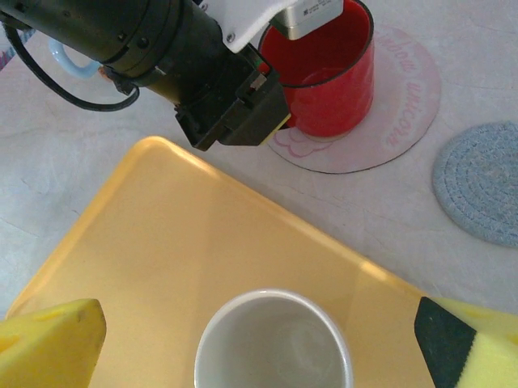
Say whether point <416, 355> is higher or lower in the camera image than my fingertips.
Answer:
Lower
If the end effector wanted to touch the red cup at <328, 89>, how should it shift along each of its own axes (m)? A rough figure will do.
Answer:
right: 0.05, up: 0.04 and forward: 0.17
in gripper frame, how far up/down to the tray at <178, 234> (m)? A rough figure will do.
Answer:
down: 0.10
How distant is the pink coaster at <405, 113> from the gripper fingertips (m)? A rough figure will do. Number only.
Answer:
0.26
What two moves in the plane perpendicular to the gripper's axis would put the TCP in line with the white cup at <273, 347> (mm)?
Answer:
right: 13 and down: 145
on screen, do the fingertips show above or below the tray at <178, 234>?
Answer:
Below
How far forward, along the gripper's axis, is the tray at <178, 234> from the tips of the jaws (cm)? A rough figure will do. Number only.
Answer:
20
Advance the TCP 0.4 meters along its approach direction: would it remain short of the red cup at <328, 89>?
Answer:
Nope
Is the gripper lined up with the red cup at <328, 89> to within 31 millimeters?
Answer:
Nope
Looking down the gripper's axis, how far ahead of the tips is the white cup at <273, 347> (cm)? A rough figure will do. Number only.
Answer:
10
